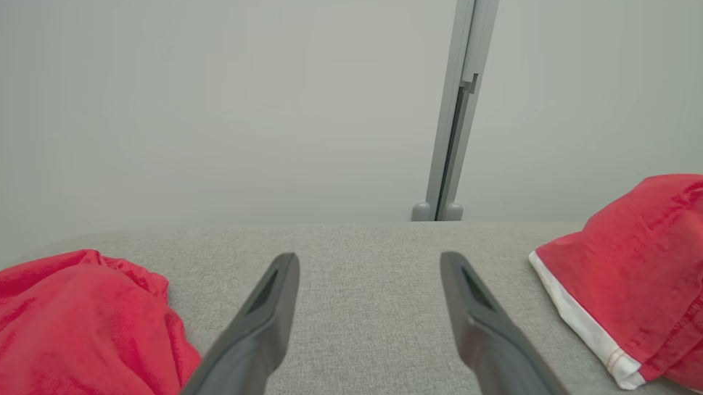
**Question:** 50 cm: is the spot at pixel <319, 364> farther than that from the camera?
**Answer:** No

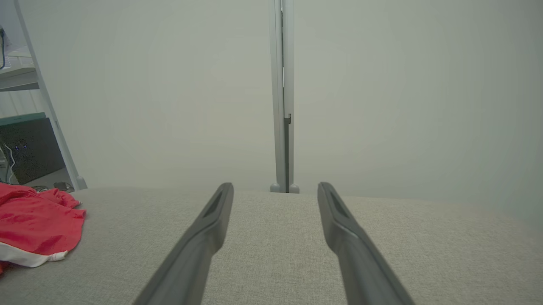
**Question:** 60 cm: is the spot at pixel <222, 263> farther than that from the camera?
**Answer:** No

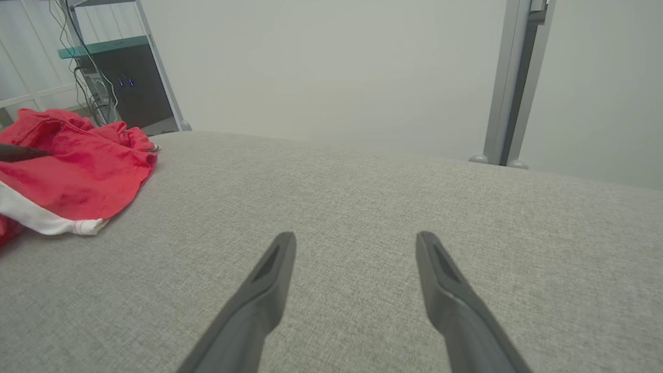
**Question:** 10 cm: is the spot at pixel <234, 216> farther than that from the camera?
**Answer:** Yes

